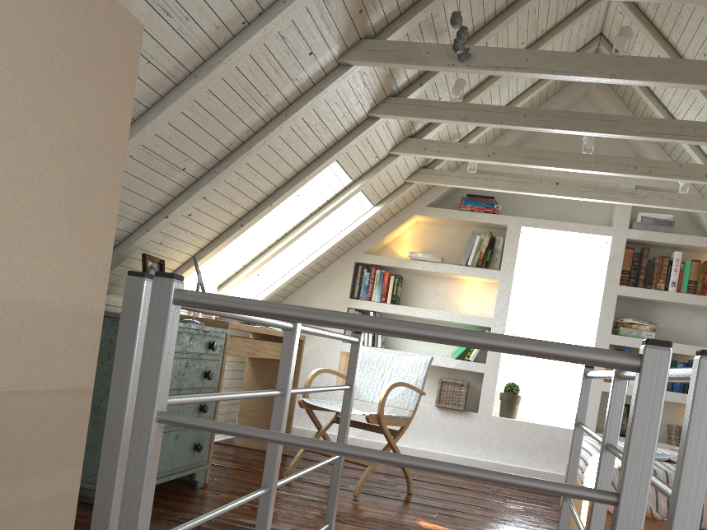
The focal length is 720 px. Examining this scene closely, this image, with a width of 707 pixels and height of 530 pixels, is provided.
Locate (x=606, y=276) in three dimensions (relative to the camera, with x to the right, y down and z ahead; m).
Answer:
(1.70, 0.08, 4.89)

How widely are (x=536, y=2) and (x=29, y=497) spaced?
120 inches

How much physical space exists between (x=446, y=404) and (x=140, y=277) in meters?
4.10

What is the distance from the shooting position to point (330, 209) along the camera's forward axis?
13.9 ft

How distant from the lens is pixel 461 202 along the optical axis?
212 inches

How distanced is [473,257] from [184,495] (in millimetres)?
2743

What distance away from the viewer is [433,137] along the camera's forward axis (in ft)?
14.4

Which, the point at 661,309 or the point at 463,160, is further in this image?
the point at 661,309

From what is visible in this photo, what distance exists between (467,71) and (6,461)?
6.97 ft

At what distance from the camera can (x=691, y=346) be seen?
4.70 meters

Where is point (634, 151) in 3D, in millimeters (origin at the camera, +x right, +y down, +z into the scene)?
(1953, -775, 5171)

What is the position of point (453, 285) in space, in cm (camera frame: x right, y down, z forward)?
(73, 16, 530)

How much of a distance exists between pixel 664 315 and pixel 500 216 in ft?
4.33

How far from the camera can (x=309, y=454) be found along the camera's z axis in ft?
15.9

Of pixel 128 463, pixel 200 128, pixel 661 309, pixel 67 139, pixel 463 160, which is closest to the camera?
pixel 128 463

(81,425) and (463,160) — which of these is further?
(463,160)

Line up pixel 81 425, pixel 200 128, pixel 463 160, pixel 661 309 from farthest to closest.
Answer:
1. pixel 661 309
2. pixel 463 160
3. pixel 200 128
4. pixel 81 425

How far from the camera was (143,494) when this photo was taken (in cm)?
97

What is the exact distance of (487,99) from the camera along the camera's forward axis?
4.42m

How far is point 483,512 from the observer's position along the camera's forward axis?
3721 mm

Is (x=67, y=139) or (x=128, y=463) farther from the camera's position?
(x=67, y=139)

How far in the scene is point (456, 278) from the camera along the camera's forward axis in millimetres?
5306

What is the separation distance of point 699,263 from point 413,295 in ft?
6.37
